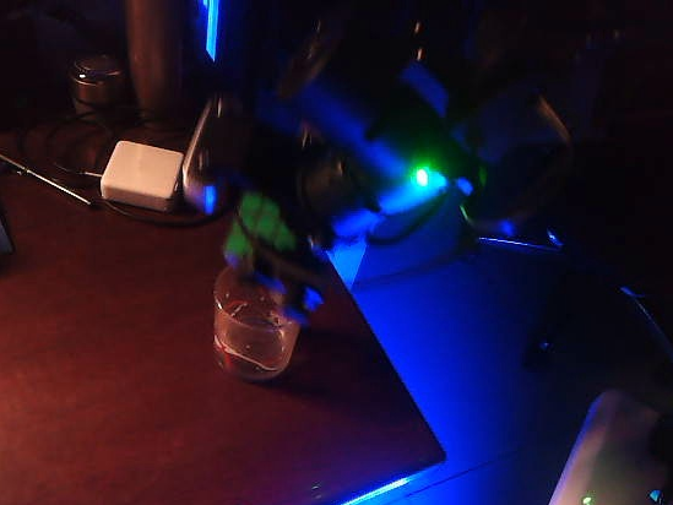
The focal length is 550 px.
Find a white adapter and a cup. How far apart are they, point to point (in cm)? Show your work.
White adapter: pixel (140, 174), depth ≈ 62.2 cm
Cup: pixel (255, 337), depth ≈ 46.0 cm
Difference in the image plane ≈ 22.1 cm
Depth difference = 62.2 - 46.0 = 16.2 cm
Straight-line distance = √(difference in the image plane² + depth difference²) = √(22.1² + 16.2²) = 27.4 cm
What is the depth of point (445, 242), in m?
1.89
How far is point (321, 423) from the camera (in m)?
0.50
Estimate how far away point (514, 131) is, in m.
0.28
